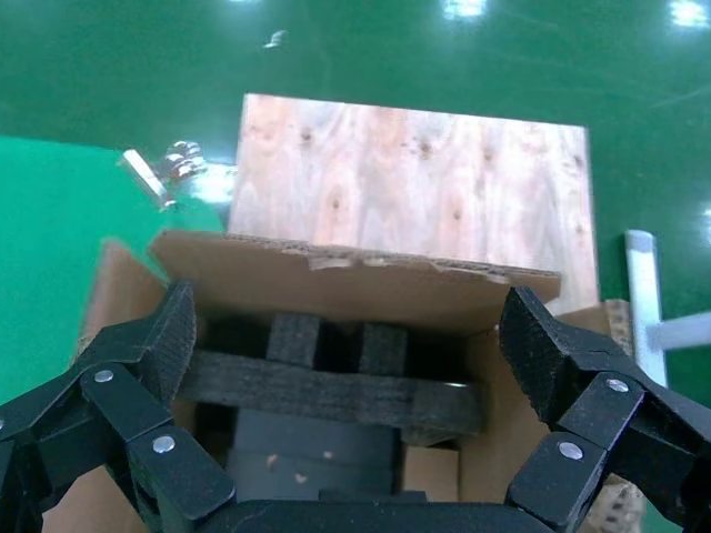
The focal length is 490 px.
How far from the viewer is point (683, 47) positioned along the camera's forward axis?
0.556 m

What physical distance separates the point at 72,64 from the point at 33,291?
241 mm

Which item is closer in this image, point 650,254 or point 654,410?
point 654,410

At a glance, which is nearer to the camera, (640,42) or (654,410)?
(654,410)

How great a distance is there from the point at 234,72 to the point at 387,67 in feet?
0.524

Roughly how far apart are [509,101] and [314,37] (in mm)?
216

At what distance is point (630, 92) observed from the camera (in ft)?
1.762

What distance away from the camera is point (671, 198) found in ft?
1.697

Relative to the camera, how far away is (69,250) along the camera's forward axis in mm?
444

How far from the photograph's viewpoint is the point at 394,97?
1.662ft

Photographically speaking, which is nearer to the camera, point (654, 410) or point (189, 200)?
point (654, 410)

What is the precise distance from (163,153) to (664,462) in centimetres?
48.1

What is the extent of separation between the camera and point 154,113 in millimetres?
483

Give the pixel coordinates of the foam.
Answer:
[326,389]

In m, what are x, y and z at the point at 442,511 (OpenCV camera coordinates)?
(0.013, 0.036, 0.071)

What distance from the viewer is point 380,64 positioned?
1.687 feet

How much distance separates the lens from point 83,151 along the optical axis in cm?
46.5

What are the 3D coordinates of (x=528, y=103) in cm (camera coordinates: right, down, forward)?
(17.9, -17.0, 52.0)
